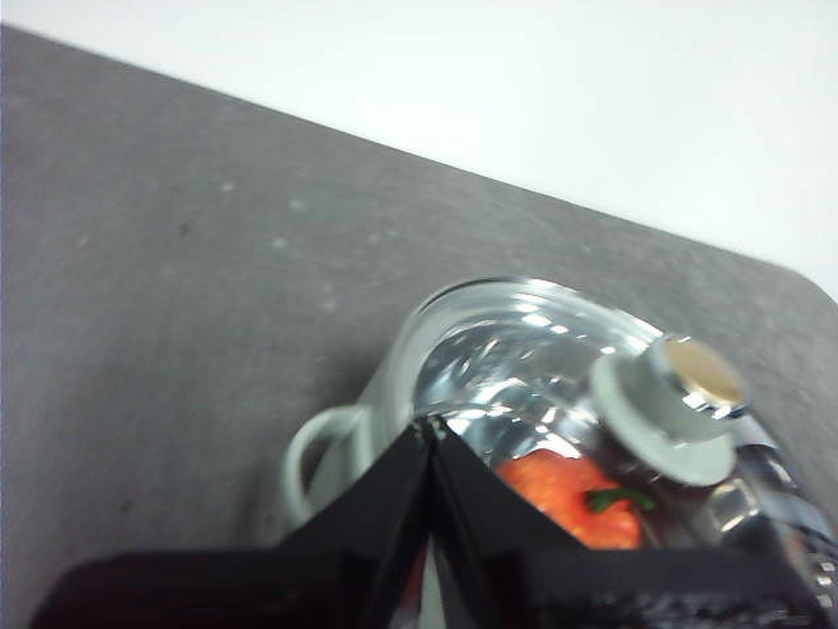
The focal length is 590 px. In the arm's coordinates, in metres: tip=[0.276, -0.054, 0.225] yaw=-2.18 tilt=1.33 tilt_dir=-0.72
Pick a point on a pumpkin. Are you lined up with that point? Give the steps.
Pumpkin: at (570, 498)
Where the gripper would land, going straight down: below the picture
Offset right in the picture ≈ 0.120 m
Offset up in the picture ≈ 0.094 m
Picture right, in the arm's axes = (cos(yaw), sin(yaw)) = (cos(-2.18), sin(-2.18)) = (-0.572, -0.820)
Picture up, in the arm's axes = (-sin(yaw), cos(yaw)) = (0.820, -0.572)
Move = offset right × picture right + offset up × picture up = 0.120 × (-0.572, -0.820) + 0.094 × (0.820, -0.572) = (0.008, -0.152) m
New position = tip + move = (0.276, -0.054) + (0.008, -0.152) = (0.284, -0.206) m
Distance to move = √(0.008² + (-0.152)²) = 0.152 m
Lined up (within 0.02 m)? 0.152 ≥ 0.02, so no
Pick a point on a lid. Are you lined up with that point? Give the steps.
Lid: at (647, 405)
Where the gripper would land, going straight down: below the picture
Offset right in the picture ≈ 0.113 m
Offset up in the picture ≈ 0.088 m
Picture right, in the arm's axes = (cos(yaw), sin(yaw)) = (cos(-2.18), sin(-2.18)) = (-0.572, -0.820)
Picture up, in the arm's axes = (-sin(yaw), cos(yaw)) = (0.820, -0.572)
Move = offset right × picture right + offset up × picture up = 0.113 × (-0.572, -0.820) + 0.088 × (0.820, -0.572) = (0.008, -0.143) m
New position = tip + move = (0.276, -0.054) + (0.008, -0.143) = (0.284, -0.197) m
Distance to move = √(0.008² + (-0.143)²) = 0.143 m
Lined up (within 0.02 m)? 0.143 ≥ 0.02, so no
